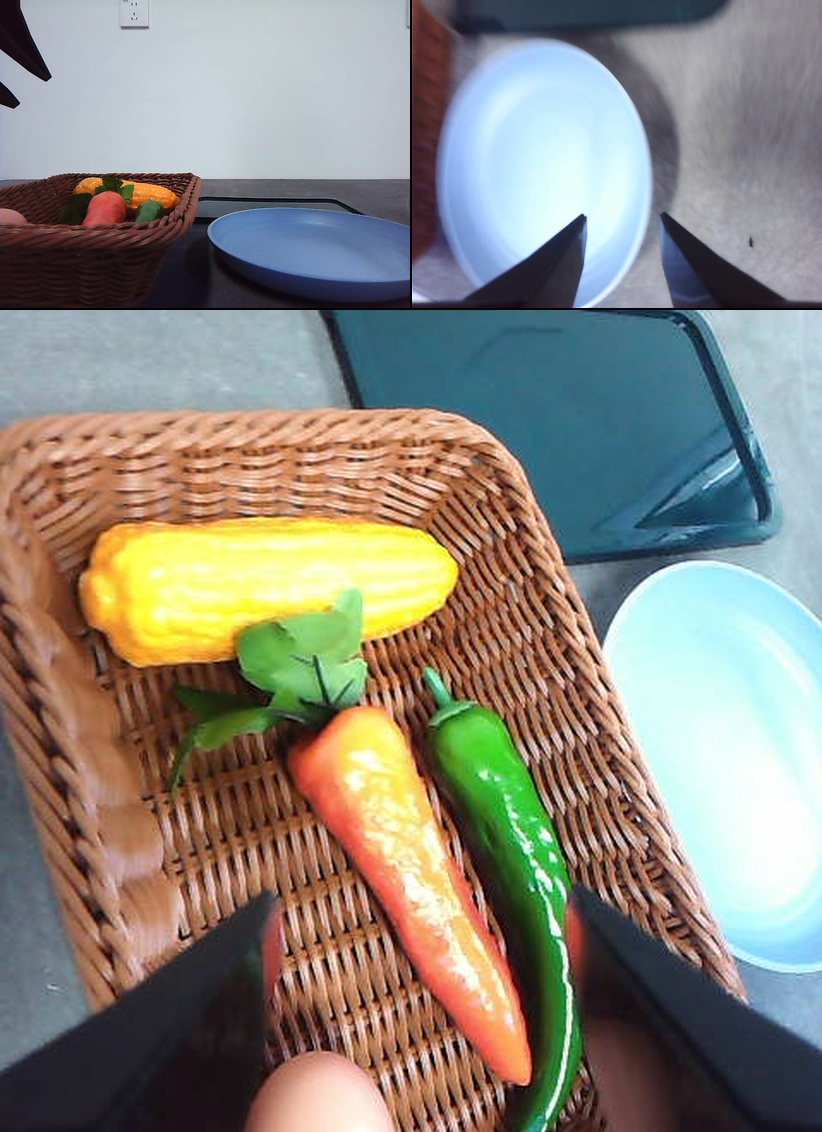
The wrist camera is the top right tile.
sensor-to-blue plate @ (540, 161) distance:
237 mm.
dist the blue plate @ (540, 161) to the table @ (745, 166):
154 mm.
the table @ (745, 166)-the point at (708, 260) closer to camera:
The point at (708, 260).
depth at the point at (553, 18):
232 mm.
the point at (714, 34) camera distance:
179 mm.
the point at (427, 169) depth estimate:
274 mm.
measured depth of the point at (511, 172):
249 mm.
